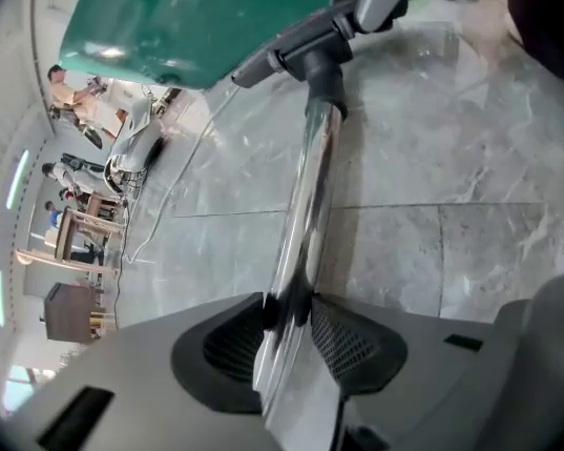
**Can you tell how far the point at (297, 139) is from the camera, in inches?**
6.6 inches

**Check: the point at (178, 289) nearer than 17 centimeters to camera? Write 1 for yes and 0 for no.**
0

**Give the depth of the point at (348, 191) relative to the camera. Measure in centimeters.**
12.5 centimeters

